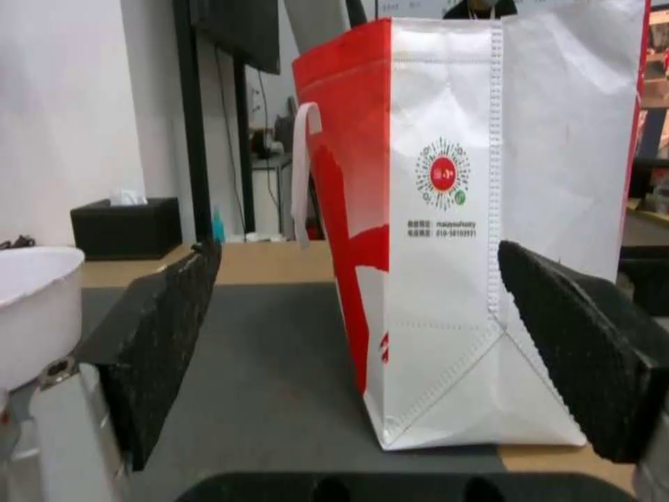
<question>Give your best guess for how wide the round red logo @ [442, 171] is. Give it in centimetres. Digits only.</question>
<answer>2.2</answer>
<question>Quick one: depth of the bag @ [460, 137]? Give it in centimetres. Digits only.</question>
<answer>28.6</answer>
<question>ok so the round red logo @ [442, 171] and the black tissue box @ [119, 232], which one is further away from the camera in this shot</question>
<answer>black tissue box</answer>
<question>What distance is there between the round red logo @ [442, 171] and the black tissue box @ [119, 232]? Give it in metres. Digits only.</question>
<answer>0.773</answer>
